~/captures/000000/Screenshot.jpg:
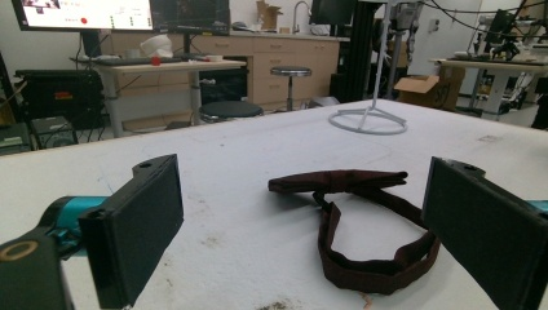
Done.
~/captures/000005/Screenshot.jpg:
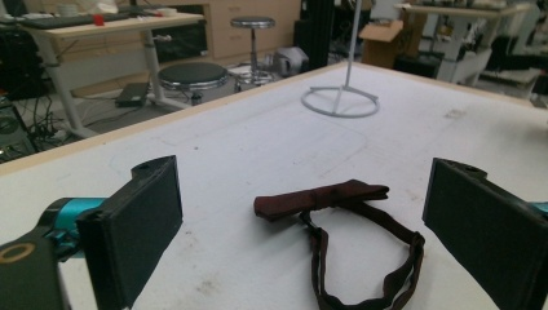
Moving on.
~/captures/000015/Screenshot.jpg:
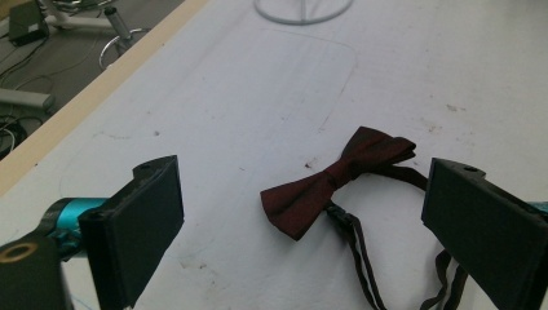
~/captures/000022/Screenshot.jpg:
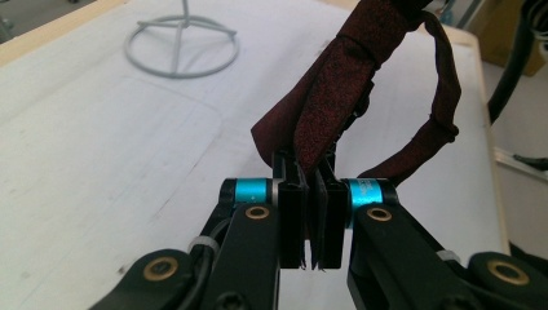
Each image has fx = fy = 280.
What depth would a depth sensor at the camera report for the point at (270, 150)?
3.8 inches.
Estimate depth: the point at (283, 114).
3.7 inches.
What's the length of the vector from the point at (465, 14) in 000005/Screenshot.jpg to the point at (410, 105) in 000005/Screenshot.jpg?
61.0 inches.
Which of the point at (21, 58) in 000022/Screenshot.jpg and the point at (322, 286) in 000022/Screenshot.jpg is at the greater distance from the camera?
The point at (21, 58) in 000022/Screenshot.jpg.
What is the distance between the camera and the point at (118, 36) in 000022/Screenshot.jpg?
13.7 inches.
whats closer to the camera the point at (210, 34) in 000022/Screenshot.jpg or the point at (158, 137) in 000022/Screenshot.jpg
The point at (158, 137) in 000022/Screenshot.jpg.
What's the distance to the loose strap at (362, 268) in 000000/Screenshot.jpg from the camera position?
6.6 inches.
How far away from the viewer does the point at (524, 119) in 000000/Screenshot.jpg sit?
83.6 inches.
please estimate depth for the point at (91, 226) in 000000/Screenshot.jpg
2.3 inches.
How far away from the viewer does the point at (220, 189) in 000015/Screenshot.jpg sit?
9.5 inches.
